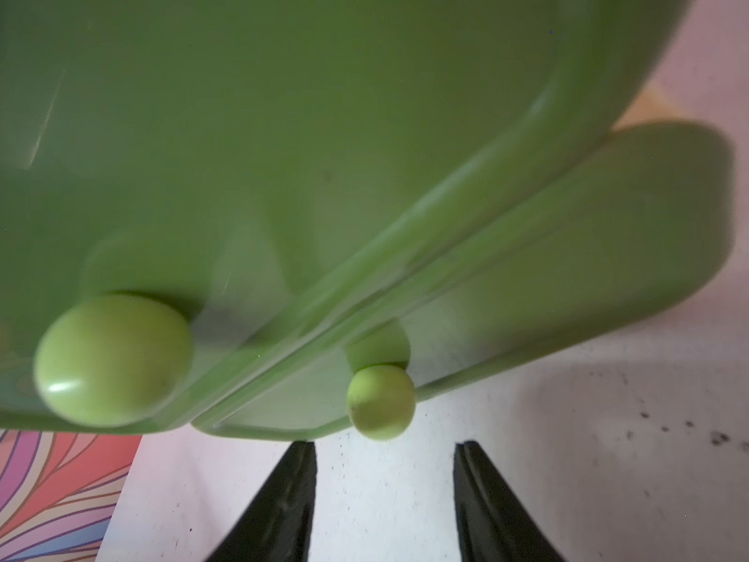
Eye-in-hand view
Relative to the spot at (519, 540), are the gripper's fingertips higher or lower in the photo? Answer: Higher.
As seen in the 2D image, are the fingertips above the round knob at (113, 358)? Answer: Nope.
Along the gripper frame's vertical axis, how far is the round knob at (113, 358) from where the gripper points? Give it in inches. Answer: 2.0 in up.
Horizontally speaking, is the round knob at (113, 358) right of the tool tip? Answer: Nope.
